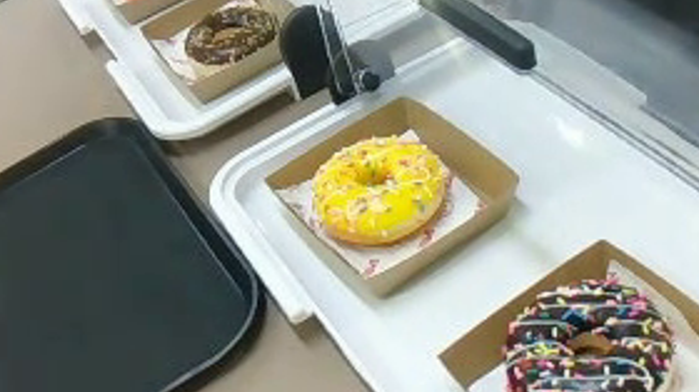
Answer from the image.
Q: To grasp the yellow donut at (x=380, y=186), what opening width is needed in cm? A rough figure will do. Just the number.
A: 9
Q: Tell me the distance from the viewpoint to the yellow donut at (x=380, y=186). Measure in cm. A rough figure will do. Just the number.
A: 60
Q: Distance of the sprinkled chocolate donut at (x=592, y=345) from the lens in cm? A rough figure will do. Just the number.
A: 46
